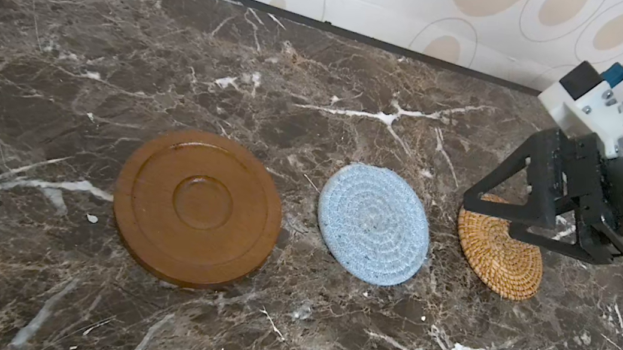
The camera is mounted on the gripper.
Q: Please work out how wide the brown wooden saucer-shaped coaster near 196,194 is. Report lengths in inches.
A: approx. 4.2 inches
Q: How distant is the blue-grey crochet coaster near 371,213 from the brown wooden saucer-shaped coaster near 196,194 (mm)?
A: approx. 142 millimeters
